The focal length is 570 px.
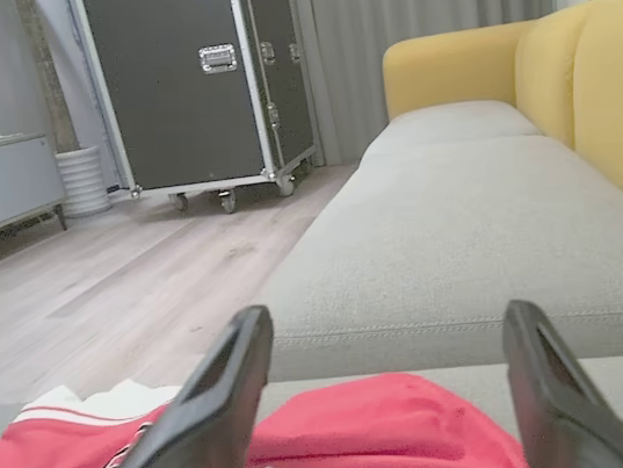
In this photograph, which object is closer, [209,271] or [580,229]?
[580,229]

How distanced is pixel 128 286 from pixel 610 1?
164.0 cm

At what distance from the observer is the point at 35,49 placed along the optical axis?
3.222 metres

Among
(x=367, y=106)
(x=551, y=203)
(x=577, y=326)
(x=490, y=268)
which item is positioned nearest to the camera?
(x=577, y=326)

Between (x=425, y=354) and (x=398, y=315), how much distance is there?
5.1 centimetres

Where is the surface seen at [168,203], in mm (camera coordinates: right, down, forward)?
(-780, -162, 3301)

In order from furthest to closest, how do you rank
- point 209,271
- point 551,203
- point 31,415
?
1. point 209,271
2. point 551,203
3. point 31,415

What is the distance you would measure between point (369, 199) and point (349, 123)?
8.944ft

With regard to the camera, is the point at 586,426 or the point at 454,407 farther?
the point at 454,407

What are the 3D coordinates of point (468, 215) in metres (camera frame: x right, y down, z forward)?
(0.226, -0.027, 0.808)

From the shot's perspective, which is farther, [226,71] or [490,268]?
[226,71]

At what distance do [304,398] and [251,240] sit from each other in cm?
194.5

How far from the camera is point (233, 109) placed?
8.700ft

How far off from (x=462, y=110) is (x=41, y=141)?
2025 mm

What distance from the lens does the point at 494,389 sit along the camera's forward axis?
0.372 metres

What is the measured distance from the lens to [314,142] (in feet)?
11.509

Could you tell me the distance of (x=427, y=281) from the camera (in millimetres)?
623

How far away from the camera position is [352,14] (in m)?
3.498

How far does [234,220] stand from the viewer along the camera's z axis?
264.0 centimetres

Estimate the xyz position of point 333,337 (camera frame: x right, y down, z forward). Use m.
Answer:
(0.024, 0.109, 0.596)

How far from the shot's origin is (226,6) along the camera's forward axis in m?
2.528

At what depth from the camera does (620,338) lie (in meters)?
0.518

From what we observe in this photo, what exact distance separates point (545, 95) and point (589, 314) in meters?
1.304
